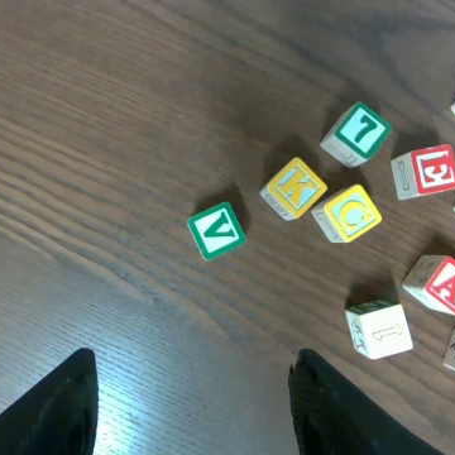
The approach-axis offset between the TCP and the yellow-faced cube near [293, 190] is 0.184 m.
With respect to the fingers, the yellow-faced cube near [293, 190] is located on the right.
